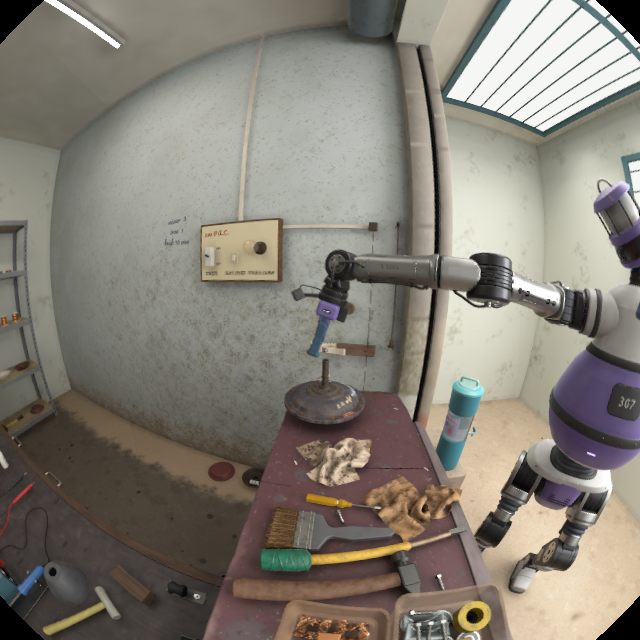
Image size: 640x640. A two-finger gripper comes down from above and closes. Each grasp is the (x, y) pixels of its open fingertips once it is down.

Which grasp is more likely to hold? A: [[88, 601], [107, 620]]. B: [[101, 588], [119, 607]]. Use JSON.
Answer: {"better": "A", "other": "slips"}

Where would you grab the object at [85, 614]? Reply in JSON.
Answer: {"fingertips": [[81, 607], [94, 624]]}

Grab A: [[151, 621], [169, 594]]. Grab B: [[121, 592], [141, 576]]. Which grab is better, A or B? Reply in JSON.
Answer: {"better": "B", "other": "misses"}

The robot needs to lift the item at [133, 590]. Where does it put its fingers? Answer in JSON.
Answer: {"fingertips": [[127, 595], [141, 578]]}

